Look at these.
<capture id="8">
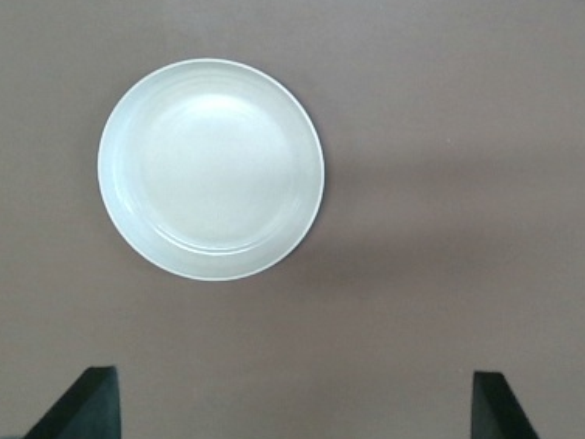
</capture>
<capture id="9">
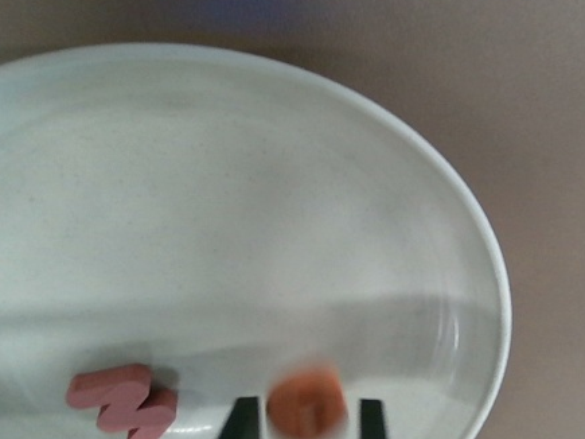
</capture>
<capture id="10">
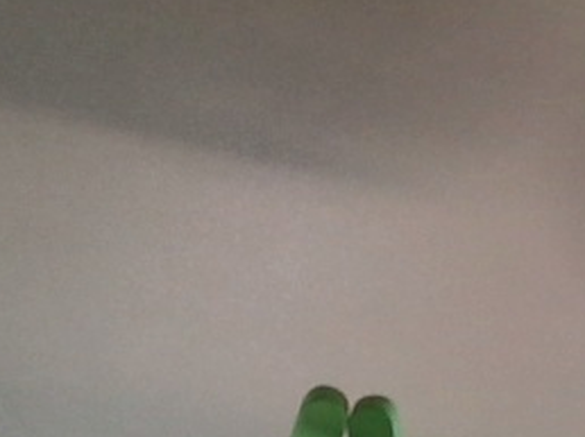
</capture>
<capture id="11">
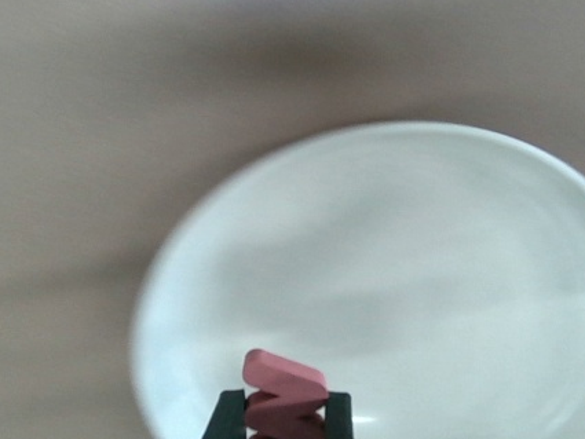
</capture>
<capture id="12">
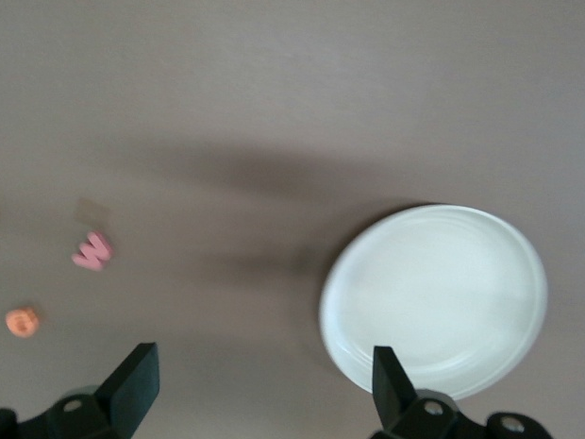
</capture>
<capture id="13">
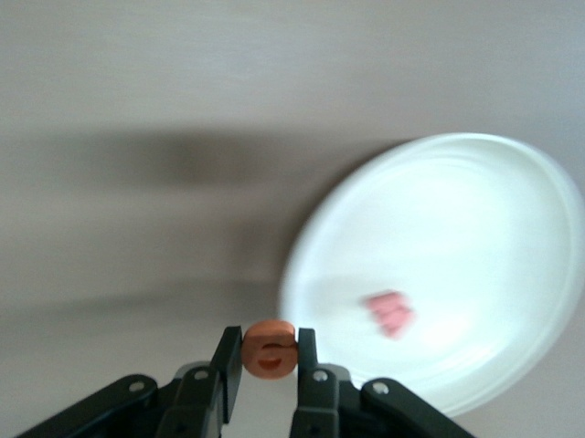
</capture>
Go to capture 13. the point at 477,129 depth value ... 216 millimeters
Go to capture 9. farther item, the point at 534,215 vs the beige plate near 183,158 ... the point at 534,215
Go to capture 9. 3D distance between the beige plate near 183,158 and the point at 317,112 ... 40 millimeters
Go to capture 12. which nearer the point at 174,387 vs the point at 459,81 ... the point at 459,81
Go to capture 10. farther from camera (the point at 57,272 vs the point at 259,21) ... the point at 57,272
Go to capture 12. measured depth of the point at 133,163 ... 314 millimeters
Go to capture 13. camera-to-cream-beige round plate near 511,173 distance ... 217 millimeters
